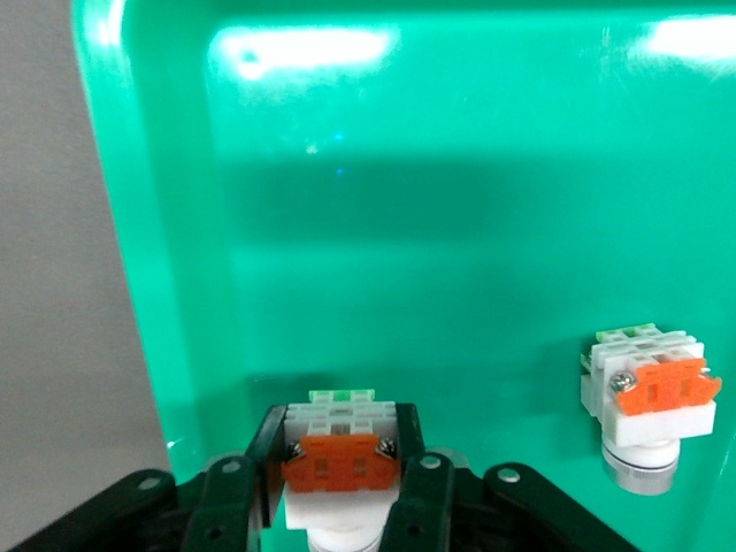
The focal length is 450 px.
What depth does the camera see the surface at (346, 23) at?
I'd say 138 millimetres.
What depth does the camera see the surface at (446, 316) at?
I'd say 176 millimetres.
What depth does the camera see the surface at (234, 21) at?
I'd say 134 millimetres.
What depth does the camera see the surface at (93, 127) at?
I'd say 120 millimetres.
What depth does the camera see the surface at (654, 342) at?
I'd say 171 millimetres.
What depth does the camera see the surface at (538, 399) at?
I'd say 191 millimetres.
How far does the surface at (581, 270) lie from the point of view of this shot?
The surface at (581, 270) sits about 171 millimetres away.
